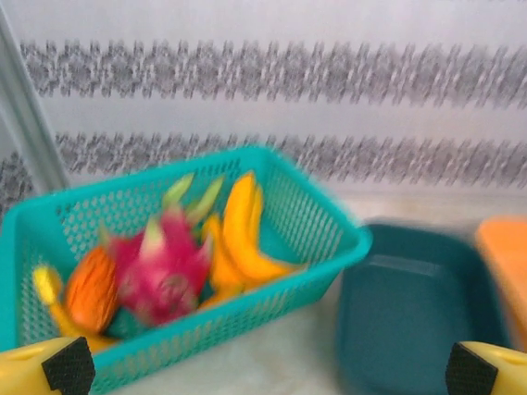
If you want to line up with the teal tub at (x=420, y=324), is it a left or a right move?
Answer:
I'd say right.
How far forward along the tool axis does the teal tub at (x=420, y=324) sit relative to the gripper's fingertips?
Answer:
Approx. 267 millimeters.
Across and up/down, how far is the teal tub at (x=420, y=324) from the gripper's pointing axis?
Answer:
Move 181 millimeters right and 222 millimeters down.
